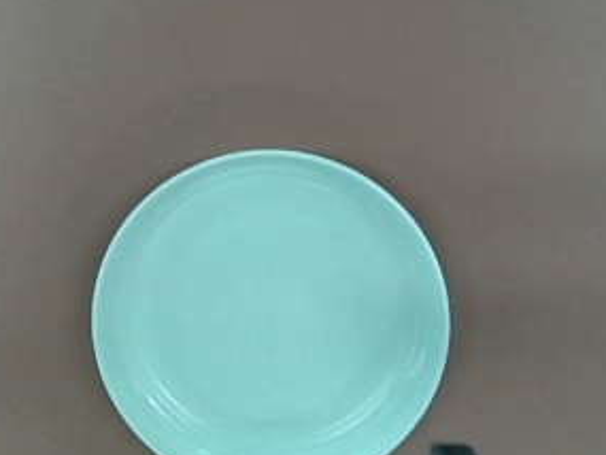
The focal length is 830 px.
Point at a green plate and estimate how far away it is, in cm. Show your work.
Pixel: (271, 296)
Edges: (94, 323), (449, 323)
Size in the image = 449 - 94 = 355 px
Actual size ≈ 20.0 cm
Distance = focal length × actual size / size in the image = 830 × 20.0 / 355 = 46.8 cm
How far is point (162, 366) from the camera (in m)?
0.48
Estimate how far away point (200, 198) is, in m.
0.47
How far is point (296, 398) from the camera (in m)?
0.48
